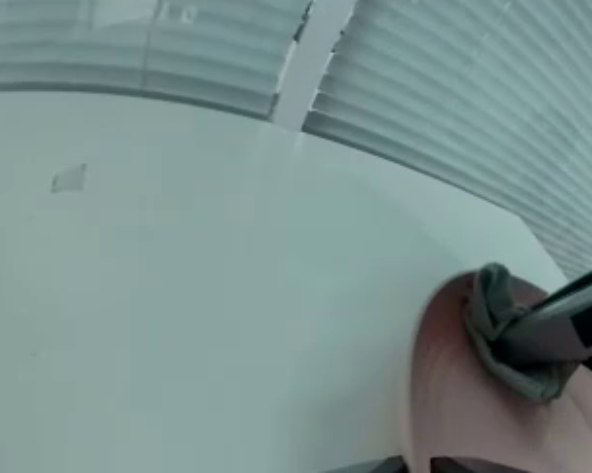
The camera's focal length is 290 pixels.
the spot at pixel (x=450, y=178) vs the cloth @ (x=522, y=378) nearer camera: cloth @ (x=522, y=378)
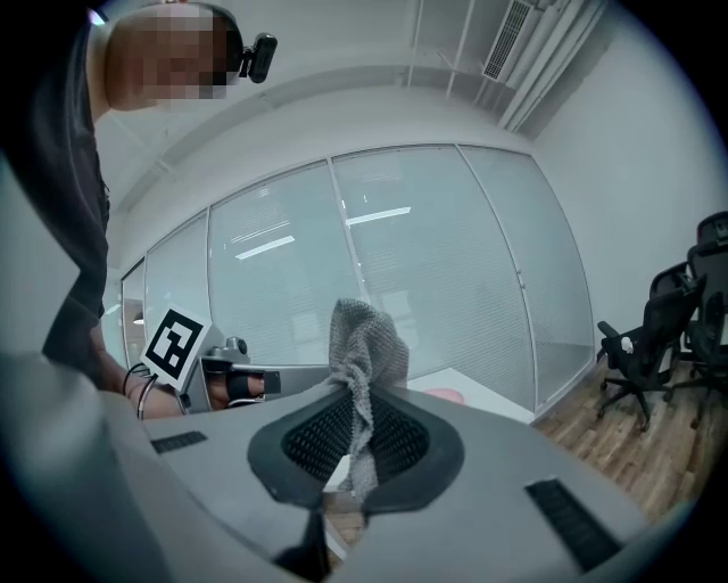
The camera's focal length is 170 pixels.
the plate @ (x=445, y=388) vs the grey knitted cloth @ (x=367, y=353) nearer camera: grey knitted cloth
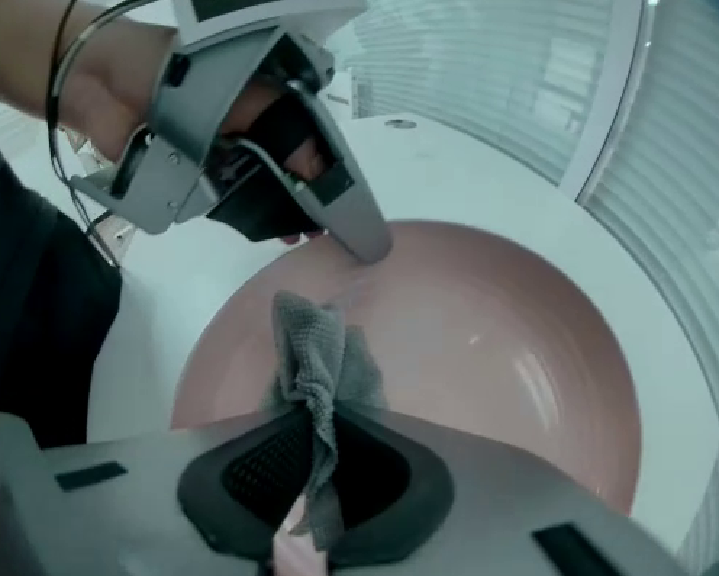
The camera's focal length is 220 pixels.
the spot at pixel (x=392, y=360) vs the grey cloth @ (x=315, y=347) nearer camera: grey cloth @ (x=315, y=347)
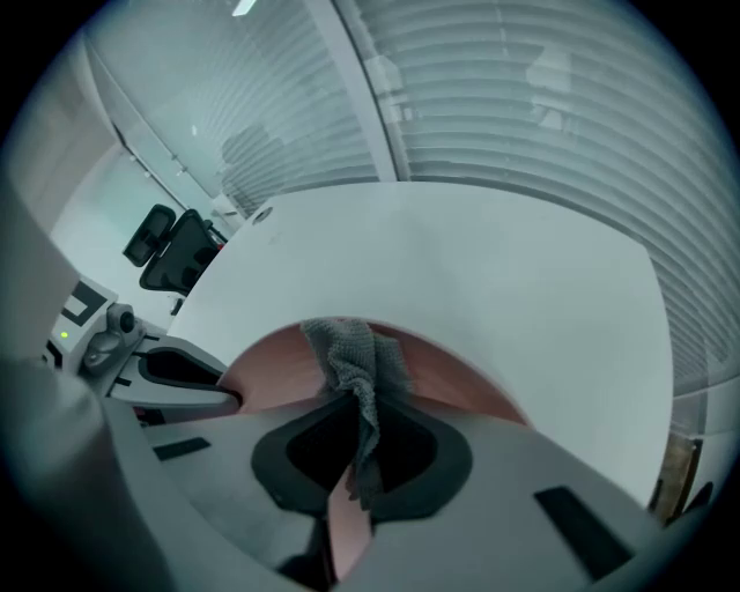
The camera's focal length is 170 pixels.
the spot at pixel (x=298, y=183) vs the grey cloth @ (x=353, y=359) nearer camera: grey cloth @ (x=353, y=359)
